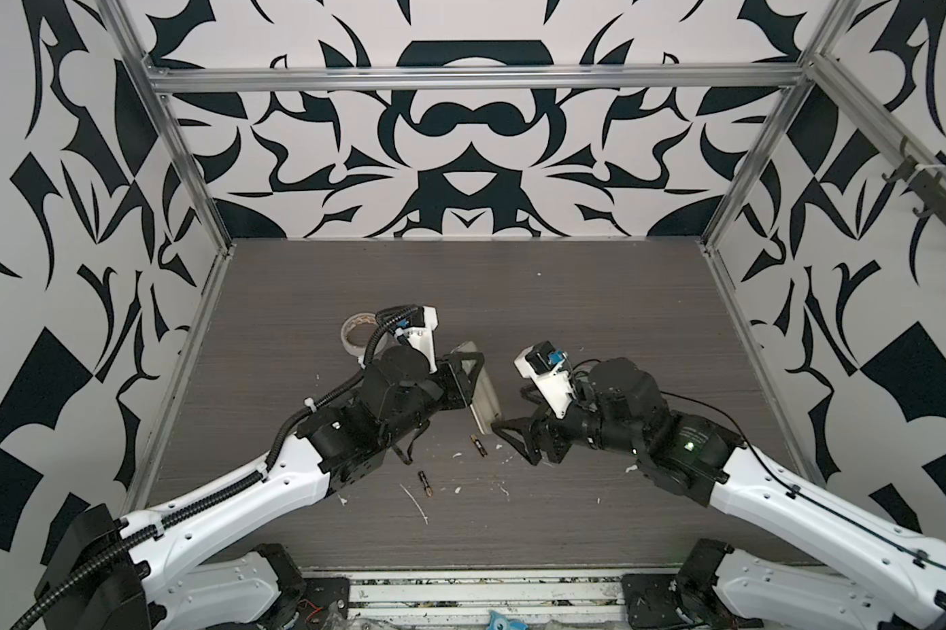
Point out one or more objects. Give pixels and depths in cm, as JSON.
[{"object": "grey battery cover", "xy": [369, 544], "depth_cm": 81.4}]
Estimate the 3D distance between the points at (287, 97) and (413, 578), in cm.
87.0
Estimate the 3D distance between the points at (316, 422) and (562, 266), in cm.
83.7
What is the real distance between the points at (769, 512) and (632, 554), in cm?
37.0
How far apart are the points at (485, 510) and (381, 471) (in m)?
0.331
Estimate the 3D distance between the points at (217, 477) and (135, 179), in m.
0.690
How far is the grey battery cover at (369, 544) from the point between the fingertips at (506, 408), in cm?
31.9
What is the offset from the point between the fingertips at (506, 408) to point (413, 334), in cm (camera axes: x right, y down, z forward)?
-13.0, -11.1, -6.0
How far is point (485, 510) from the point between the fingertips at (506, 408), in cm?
22.0
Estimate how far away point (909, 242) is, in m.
0.748
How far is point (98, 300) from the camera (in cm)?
84.4
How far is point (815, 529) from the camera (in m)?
0.466
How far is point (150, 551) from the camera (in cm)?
42.4
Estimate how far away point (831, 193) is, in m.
0.895
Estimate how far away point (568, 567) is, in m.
0.799
